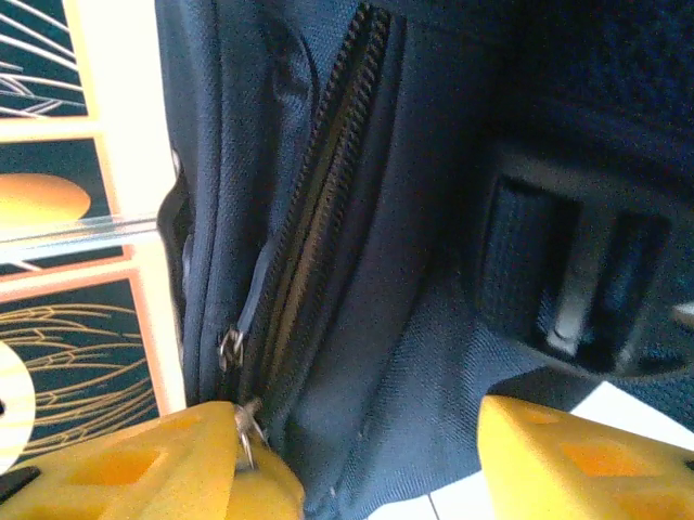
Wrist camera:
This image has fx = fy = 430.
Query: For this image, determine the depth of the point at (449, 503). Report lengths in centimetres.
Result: 20.1 cm.
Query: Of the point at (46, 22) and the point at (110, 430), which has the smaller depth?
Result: The point at (46, 22).
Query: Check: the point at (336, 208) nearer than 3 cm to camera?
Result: Nope.
